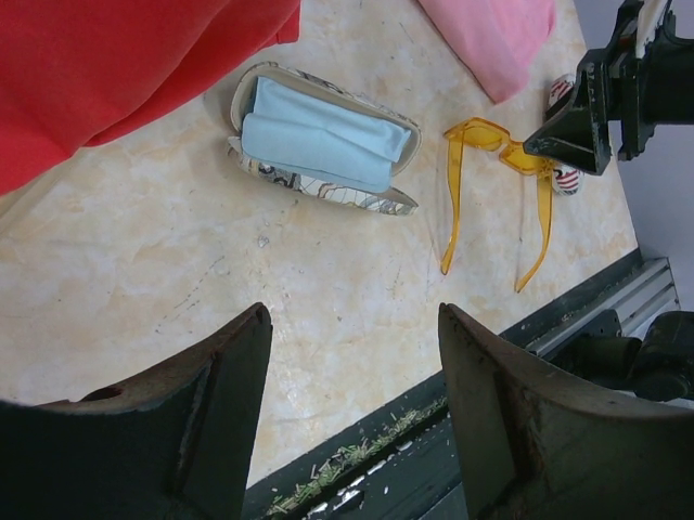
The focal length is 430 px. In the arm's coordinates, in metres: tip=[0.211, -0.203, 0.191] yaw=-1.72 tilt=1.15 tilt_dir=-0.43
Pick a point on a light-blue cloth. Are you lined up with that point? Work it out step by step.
Light-blue cloth: at (324, 135)
Where the gripper would land if lowered vertically: (223, 330)
Gap right in the picture ≈ 0.065 m
Gap up in the picture ≈ 0.154 m
Picture right, in the arm's axes = (cos(yaw), sin(yaw)) = (cos(-1.72), sin(-1.72)) = (-0.149, -0.989)
Picture up, in the arm's axes = (-sin(yaw), cos(yaw)) = (0.989, -0.149)
Move = gap right · picture right + gap up · picture up = 0.065 · (-0.149, -0.989) + 0.154 · (0.989, -0.149) = (0.143, -0.087) m
Target = tip + move = (0.211, -0.203) + (0.143, -0.087) = (0.354, -0.290) m
Distance to move = √(0.143² + (-0.087)²) = 0.167 m
Lined up (within 0.02 m)? 0.167 ≥ 0.02, so no
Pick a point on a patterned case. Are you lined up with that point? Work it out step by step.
Patterned case: at (284, 180)
Where the gripper would land if lowered vertically: (223, 330)
Gap right in the picture ≈ 0.020 m
Gap up in the picture ≈ 0.096 m
Picture right, in the arm's axes = (cos(yaw), sin(yaw)) = (cos(-1.72), sin(-1.72)) = (-0.149, -0.989)
Picture up, in the arm's axes = (-sin(yaw), cos(yaw)) = (0.989, -0.149)
Move = gap right · picture right + gap up · picture up = 0.020 · (-0.149, -0.989) + 0.096 · (0.989, -0.149) = (0.092, -0.034) m
Target = tip + move = (0.211, -0.203) + (0.092, -0.034) = (0.303, -0.237) m
Distance to move = √(0.092² + (-0.034)²) = 0.098 m
Lined up (within 0.02 m)? 0.098 ≥ 0.02, so no
